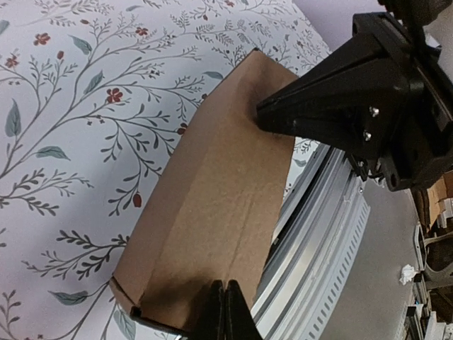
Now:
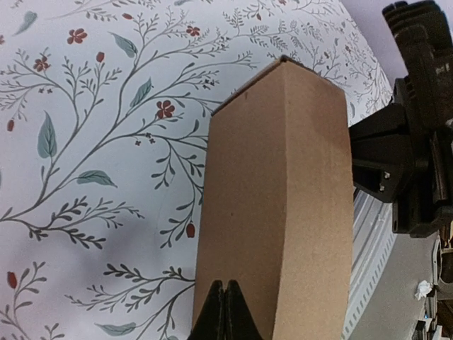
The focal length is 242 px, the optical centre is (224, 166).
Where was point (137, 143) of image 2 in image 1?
[89, 123]
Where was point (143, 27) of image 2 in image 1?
[97, 30]
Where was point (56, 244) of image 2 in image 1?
[15, 211]
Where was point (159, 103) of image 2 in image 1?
[109, 90]
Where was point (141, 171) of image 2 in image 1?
[92, 146]
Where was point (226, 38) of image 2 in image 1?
[172, 36]
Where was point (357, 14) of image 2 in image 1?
[312, 14]
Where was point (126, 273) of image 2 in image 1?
[77, 239]
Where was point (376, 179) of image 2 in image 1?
moved
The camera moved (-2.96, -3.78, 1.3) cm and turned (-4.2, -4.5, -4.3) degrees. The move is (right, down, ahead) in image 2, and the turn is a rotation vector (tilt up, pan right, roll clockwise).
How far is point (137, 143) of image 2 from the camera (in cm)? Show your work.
In image 1: (89, 123)
Lens distortion: too large to triangulate
Depth by eye ~ 16.0 cm
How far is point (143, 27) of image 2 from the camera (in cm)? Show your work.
In image 1: (97, 30)
Lens distortion: too large to triangulate
Depth by eye ~ 17.5 cm
